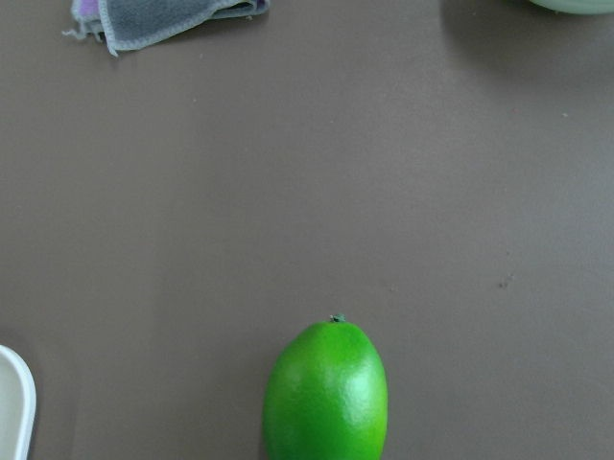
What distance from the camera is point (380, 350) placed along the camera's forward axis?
0.223 metres

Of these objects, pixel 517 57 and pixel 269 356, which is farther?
pixel 517 57

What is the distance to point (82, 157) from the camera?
0.892 feet

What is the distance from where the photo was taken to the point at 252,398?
0.224 m

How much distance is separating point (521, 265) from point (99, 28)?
0.958 ft

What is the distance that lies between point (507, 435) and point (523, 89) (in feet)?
0.604

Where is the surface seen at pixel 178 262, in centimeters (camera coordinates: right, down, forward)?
(-7.2, 1.9, 24.8)

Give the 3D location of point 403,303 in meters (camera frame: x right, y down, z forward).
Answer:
(0.049, 0.039, 0.228)

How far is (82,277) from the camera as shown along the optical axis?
251 millimetres

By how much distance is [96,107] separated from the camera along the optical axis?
0.280 meters

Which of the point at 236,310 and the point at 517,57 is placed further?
the point at 517,57

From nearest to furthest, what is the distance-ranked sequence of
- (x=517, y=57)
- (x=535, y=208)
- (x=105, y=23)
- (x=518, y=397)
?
1. (x=518, y=397)
2. (x=535, y=208)
3. (x=517, y=57)
4. (x=105, y=23)

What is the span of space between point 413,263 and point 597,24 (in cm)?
18.0

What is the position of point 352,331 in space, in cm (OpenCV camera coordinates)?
(2.0, 4.6, 20.1)

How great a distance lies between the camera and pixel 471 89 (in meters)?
0.255

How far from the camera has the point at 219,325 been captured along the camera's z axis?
236 mm

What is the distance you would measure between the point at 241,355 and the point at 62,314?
10.5cm

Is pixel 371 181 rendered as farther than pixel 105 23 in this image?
No

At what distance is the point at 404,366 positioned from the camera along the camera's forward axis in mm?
220

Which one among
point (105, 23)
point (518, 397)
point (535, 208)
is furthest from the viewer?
point (105, 23)

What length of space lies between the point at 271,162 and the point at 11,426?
7.74 inches

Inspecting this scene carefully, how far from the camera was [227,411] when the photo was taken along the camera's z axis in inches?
8.81

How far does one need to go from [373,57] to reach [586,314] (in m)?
0.182
